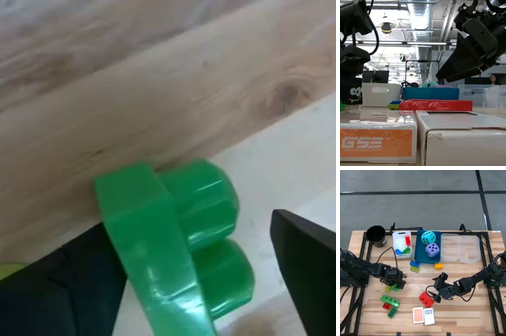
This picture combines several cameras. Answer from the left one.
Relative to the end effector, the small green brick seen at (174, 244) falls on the left.
